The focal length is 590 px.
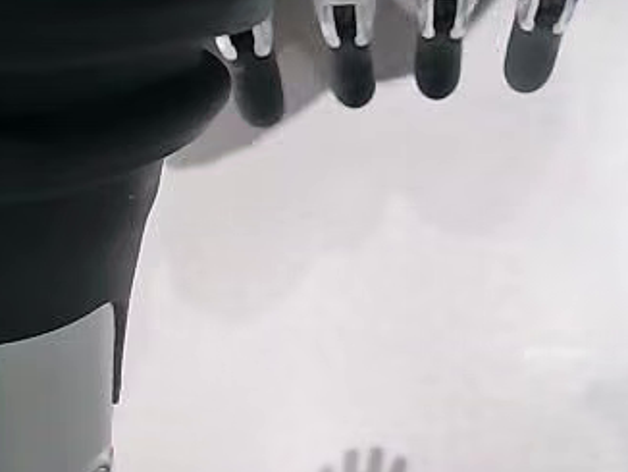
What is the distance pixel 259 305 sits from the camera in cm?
74.4

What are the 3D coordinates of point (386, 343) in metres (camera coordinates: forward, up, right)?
(0.656, -0.120, 0.081)

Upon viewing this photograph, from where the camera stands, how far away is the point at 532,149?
2.002 feet

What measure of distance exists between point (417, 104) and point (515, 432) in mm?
375

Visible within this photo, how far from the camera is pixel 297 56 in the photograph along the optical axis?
2.585 ft

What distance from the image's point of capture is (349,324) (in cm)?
68.1

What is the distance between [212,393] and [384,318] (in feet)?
0.772

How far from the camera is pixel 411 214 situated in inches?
26.28

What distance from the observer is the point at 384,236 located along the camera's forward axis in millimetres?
680

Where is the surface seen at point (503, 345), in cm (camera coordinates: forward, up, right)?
(59.5, -11.5, 19.5)

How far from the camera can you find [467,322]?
2.025 feet

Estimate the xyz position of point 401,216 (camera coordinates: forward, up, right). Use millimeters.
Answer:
(673, 20, 102)

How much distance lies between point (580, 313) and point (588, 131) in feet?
0.624

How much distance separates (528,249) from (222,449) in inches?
16.55

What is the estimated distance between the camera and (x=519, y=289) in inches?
23.45

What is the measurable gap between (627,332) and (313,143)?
0.423 meters

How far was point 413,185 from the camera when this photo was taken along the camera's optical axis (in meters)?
0.672

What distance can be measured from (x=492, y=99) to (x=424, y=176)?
4.65 inches
